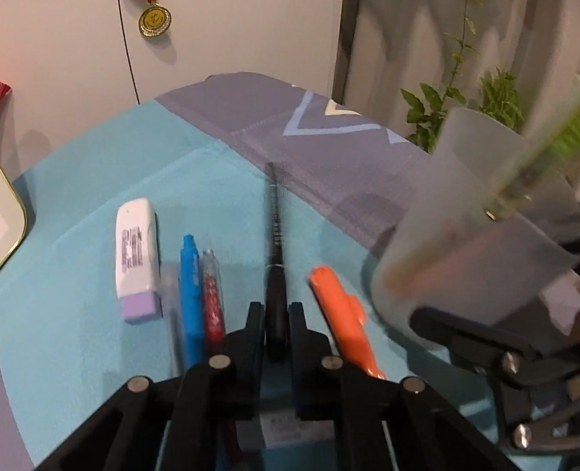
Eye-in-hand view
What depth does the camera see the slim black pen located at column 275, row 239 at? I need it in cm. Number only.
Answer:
15.1
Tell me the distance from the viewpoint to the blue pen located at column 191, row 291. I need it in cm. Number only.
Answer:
11.4
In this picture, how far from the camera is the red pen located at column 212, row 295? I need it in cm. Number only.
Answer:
12.1
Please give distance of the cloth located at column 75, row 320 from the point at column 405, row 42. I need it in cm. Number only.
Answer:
80.7
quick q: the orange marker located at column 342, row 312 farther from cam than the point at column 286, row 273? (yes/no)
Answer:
no
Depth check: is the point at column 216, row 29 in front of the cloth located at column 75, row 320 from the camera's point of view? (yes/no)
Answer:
no
